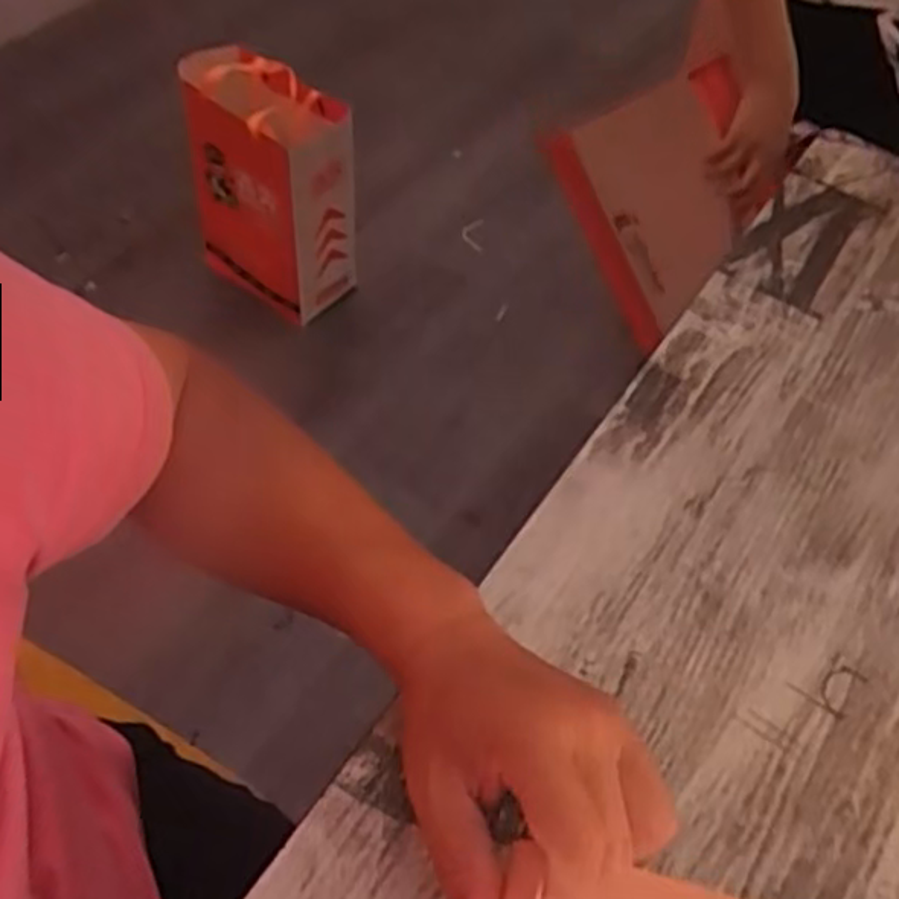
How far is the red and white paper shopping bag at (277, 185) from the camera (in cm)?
148.8
